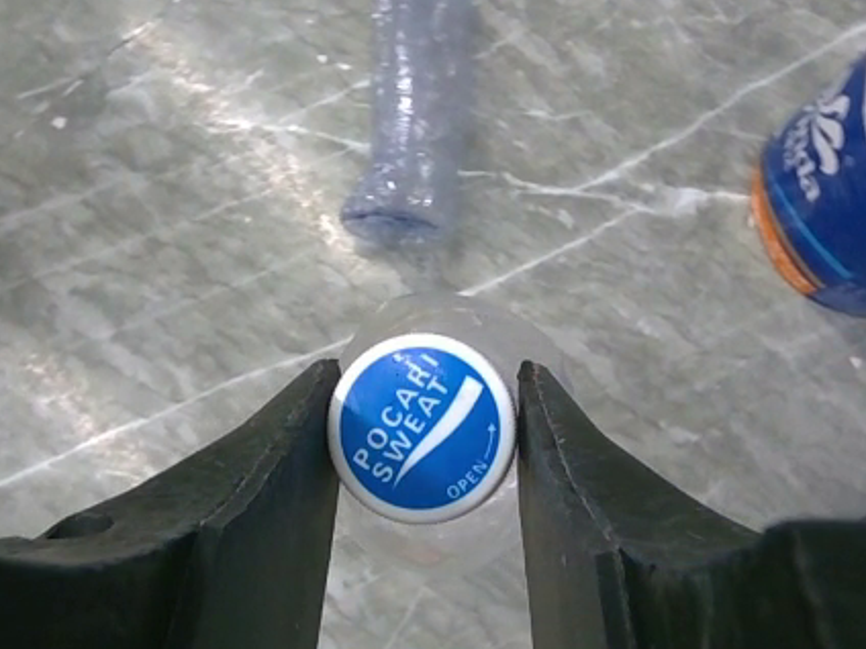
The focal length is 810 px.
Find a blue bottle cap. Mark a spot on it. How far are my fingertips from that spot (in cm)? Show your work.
Where the fingertips would meet: pixel (427, 383), depth ≈ 14.9 cm
Blue bottle cap: pixel (421, 415), depth ≈ 12.5 cm
Ahead = object depth - fingertip depth = 12.5 - 14.9 = -2.4 cm
Right of the fingertips ≈ 0.0 cm
Down from the fingertips ≈ 0.2 cm
Total distance = √(ahead² + right² + down²) = √((-2.4)² + 0.0² + 0.2²) = 2.4 cm
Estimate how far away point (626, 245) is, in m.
0.356
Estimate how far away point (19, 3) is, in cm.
36.8
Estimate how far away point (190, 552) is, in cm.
6.7
